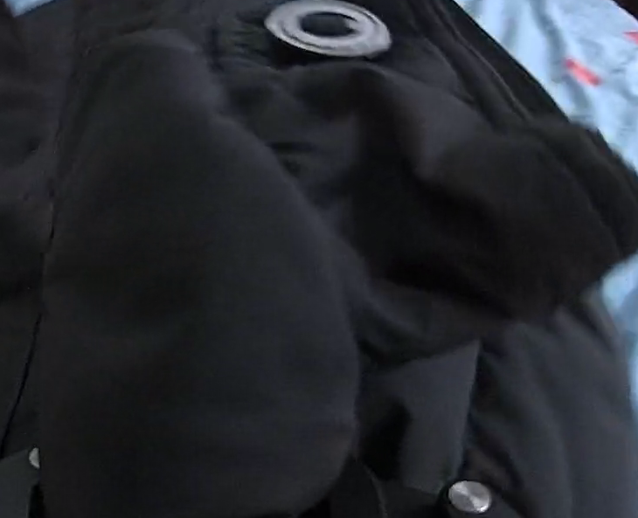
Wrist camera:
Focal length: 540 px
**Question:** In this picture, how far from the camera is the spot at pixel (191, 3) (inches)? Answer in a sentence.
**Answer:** From the lens, the spot at pixel (191, 3) is about 13.3 in away.

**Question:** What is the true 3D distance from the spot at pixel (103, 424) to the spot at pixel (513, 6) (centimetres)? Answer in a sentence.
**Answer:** A straight line from the spot at pixel (103, 424) to the spot at pixel (513, 6) would be 69.9 cm long.

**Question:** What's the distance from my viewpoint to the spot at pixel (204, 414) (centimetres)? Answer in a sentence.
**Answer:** Relative to the camera, the spot at pixel (204, 414) sits at a depth of 6.4 cm.

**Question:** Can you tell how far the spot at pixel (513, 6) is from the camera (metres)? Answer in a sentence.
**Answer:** The distance between the lens and the spot at pixel (513, 6) is 0.607 m.

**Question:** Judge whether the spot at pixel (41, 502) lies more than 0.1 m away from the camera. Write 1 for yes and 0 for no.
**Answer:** 0

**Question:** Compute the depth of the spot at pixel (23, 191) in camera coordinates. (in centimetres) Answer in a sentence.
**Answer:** The spot at pixel (23, 191) lies at roughly 25.6 cm from the camera.

